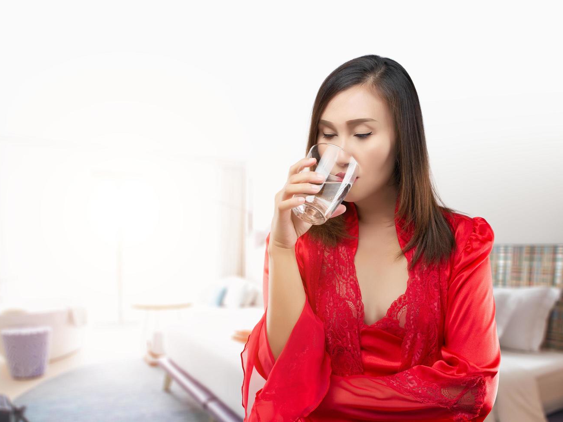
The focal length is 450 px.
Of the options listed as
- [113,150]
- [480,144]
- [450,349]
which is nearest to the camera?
[450,349]

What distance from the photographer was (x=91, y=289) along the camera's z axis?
5776 millimetres

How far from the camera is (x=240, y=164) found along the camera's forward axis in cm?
652

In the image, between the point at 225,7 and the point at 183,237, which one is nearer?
the point at 225,7

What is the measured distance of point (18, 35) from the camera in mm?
2569

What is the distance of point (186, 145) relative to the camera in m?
5.53

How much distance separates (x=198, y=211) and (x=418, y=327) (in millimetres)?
5749

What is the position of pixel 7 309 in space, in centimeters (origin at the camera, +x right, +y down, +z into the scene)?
(-238, 86, 395)

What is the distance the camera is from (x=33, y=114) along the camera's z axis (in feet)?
14.4

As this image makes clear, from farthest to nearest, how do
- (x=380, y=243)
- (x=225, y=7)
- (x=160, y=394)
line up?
(x=160, y=394) → (x=225, y=7) → (x=380, y=243)

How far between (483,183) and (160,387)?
2.98 meters

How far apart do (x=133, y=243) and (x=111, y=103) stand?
2.58 meters

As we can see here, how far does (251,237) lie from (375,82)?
530 centimetres

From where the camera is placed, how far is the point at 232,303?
4.84 m

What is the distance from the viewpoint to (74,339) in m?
4.31

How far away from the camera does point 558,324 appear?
1.56m

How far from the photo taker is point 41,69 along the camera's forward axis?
314cm

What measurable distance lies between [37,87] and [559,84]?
3.61 metres

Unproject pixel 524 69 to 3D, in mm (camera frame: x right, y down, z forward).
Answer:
(668, -388, 1219)

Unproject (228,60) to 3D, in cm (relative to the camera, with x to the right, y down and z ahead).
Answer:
(-30, -85, 252)

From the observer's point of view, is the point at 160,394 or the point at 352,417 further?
the point at 160,394

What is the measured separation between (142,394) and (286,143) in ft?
7.38

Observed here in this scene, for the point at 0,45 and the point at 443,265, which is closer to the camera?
the point at 443,265
